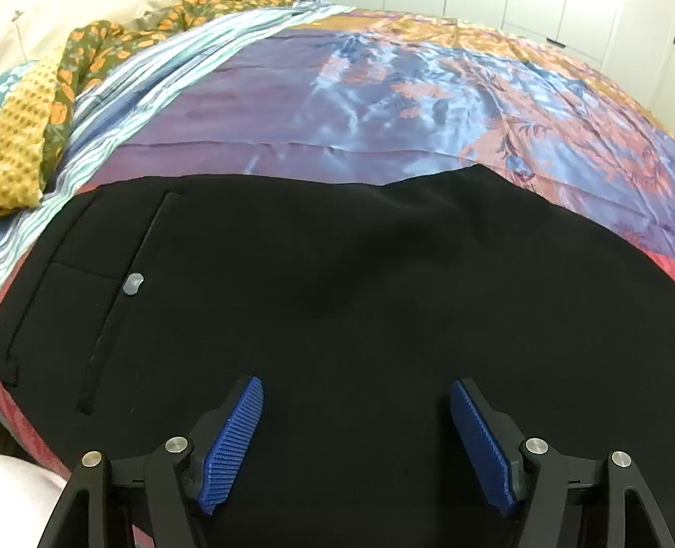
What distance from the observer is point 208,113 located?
0.32 meters

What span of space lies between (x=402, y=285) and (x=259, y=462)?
0.10 metres

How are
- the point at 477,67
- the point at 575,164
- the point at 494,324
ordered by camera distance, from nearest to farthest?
1. the point at 494,324
2. the point at 575,164
3. the point at 477,67

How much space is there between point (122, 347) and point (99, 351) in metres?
0.01

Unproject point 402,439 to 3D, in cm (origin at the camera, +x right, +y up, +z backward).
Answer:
(2.4, -6.1, -10.5)

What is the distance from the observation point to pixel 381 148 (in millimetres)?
265

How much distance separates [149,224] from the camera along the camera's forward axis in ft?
0.48

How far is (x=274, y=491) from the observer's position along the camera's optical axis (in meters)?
0.09

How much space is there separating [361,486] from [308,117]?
31.6cm

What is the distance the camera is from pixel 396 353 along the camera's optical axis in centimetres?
12.7

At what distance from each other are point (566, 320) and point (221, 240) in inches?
7.13

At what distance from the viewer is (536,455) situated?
58 mm

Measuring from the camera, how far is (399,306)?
0.461 ft

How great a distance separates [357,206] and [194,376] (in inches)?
4.48

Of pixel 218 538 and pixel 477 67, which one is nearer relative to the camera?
pixel 218 538

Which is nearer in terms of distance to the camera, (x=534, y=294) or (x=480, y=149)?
(x=534, y=294)

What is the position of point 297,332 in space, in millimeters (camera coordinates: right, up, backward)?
(-17, -24, -130)

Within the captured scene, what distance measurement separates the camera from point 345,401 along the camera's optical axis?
0.373 feet

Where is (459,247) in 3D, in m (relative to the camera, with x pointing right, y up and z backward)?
(0.065, 0.015, -0.162)

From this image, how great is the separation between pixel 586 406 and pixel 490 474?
8.9 cm

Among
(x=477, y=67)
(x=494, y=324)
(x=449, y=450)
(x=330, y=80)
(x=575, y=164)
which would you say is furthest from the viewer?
(x=477, y=67)

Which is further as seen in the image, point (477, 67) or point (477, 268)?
point (477, 67)

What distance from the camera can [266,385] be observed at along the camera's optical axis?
0.12 meters
